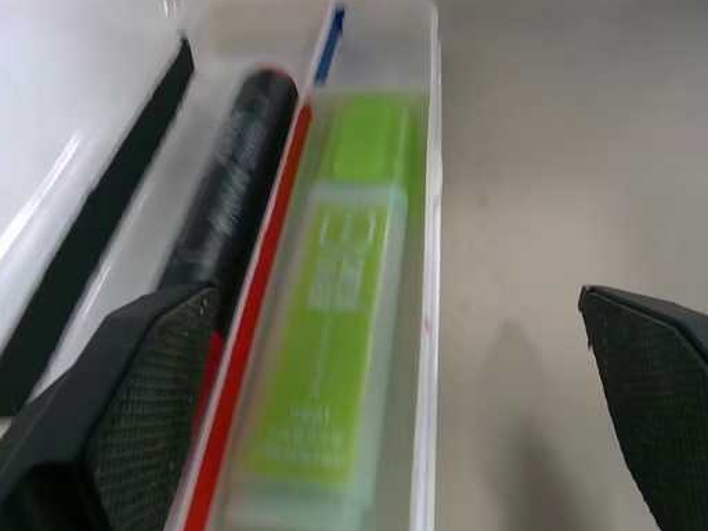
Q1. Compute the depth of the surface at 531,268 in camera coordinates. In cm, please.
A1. 13.5 centimeters

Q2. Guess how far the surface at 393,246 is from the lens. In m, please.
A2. 0.126 meters

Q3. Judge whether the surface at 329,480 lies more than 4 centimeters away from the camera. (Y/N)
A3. Y

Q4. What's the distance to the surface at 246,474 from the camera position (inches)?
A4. 3.7 inches

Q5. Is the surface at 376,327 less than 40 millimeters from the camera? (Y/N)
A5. N

